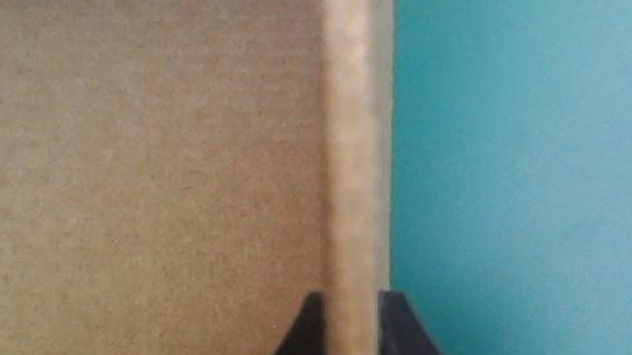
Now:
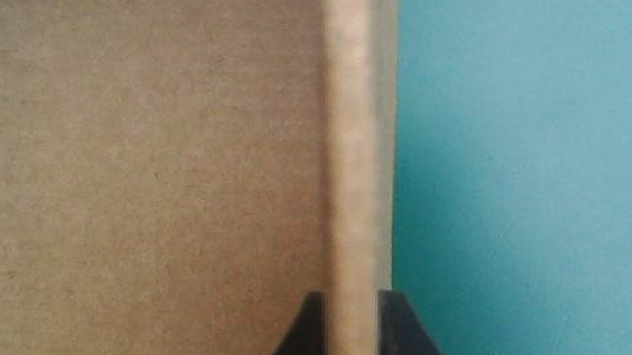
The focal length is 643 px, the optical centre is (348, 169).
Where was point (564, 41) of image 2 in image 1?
[580, 177]
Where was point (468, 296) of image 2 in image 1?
out of view
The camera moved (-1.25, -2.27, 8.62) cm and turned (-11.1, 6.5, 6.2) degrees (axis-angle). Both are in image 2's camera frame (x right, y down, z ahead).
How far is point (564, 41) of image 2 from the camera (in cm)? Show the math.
Match in image 1: (580, 177)
Lens distortion: small
With the camera's turn undone = (580, 177) rotated by (11.1, -6.5, -6.2) degrees = (497, 32)
Disparity in x = 497 − 564 = -67 px
Pixels from centre = 497 − 348 = 149 px
Depth = (focal length × move right − pixels from centre × move ahead) / disparity = (643 × (-1.25) − 149 × 8.62) / (-67) = (-803.75 − 1284.38) / (-67) = -2088.13 / (-67) = 31.2 cm
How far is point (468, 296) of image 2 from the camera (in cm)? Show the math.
Match in image 1: out of view, so can't triangulate
Depth ≈ 30.1 cm
